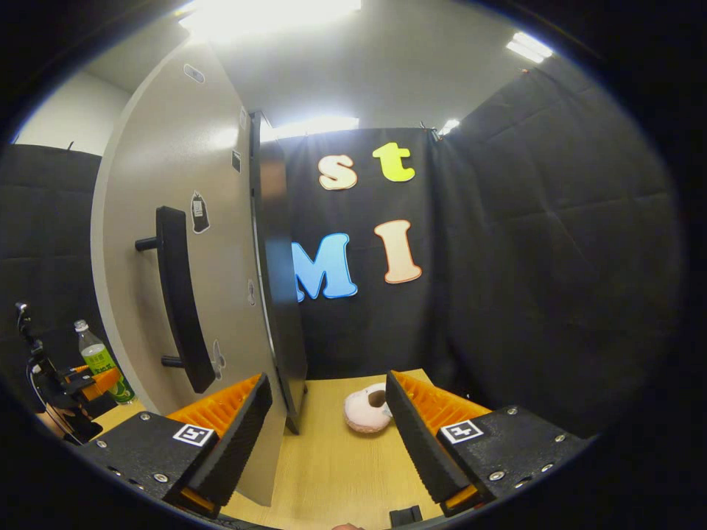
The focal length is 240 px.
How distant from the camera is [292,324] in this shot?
0.520 metres

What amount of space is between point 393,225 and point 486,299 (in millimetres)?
482

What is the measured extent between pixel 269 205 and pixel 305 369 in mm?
508

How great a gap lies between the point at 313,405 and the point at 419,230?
811 mm

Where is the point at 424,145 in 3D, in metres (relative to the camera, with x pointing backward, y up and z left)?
(-1.000, 0.669, -0.369)

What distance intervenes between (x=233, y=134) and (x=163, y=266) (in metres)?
0.319

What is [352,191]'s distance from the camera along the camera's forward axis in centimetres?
96.8

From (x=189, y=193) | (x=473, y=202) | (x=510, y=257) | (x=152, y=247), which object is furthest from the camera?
(x=473, y=202)

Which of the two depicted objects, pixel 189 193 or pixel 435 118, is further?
pixel 435 118

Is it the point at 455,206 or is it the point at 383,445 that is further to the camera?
the point at 455,206

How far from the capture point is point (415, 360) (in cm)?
86.4

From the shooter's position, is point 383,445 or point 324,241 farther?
point 324,241

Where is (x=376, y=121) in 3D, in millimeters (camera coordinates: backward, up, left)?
(-2264, 1873, -321)

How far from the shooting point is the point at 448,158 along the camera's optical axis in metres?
0.874

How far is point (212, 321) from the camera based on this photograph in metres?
0.203

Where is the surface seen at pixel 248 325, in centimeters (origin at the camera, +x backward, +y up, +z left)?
(-30.2, -9.8, 14.7)

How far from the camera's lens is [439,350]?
0.861 metres

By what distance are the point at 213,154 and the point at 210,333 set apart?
242mm

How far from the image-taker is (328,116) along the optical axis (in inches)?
84.83

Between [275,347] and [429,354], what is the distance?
699mm

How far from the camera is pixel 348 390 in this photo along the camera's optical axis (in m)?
0.658

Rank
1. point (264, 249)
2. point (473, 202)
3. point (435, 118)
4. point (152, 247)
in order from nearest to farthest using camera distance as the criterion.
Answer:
point (152, 247) → point (264, 249) → point (473, 202) → point (435, 118)

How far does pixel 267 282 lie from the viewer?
0.384 metres
